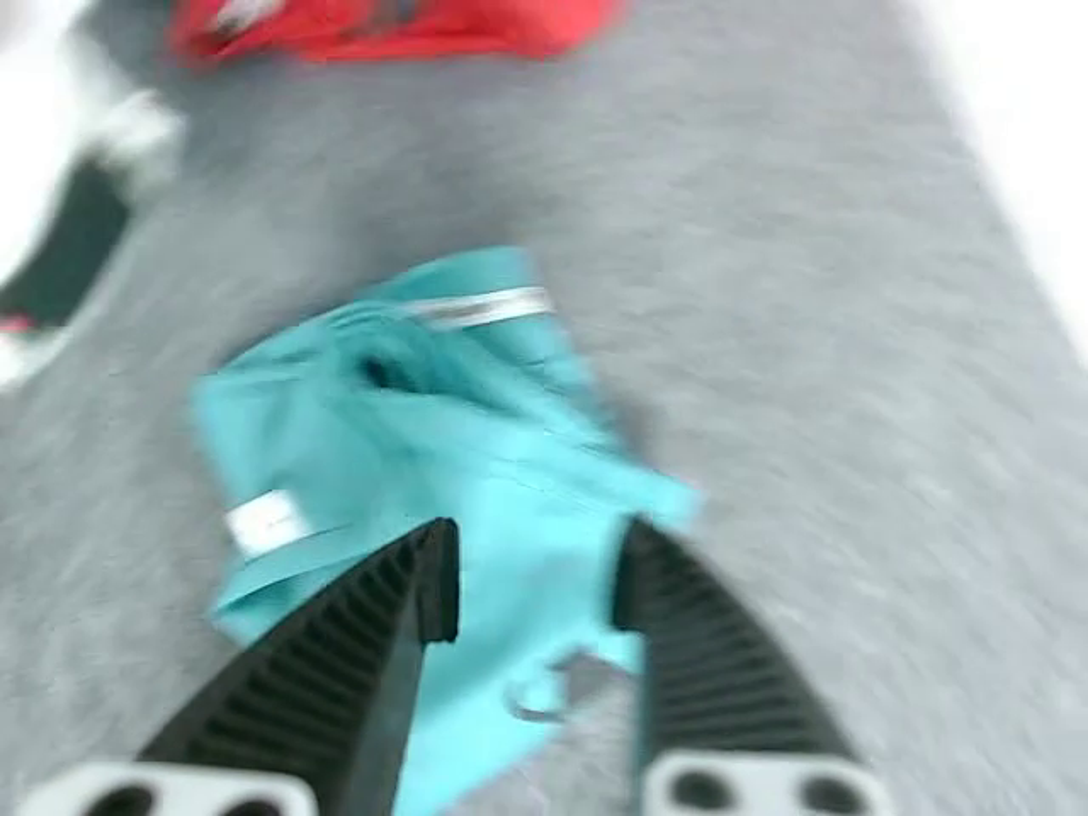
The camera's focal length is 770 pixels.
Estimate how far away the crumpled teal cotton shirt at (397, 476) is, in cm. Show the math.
Physical size ≈ 17.0 cm
Edges: (289, 326), (564, 709)
Apparent size = sqrt((564 - 289)^2 + (709 - 326)^2) = 472 px
Depth = focal length * physical size / apparent size = 770 * 17.0 / 472 = 27.7 cm
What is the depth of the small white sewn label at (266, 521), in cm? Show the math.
Physical size ≈ 1.8 cm
Edges: (255, 498), (278, 546)
Apparent size = sqrt((278 - 255)^2 + (546 - 498)^2) = 53 px
Depth = focal length * physical size / apparent size = 770 * 1.8 / 53 = 26.2 cm
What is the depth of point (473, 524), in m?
0.257
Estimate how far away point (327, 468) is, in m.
0.254
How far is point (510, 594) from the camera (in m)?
0.263
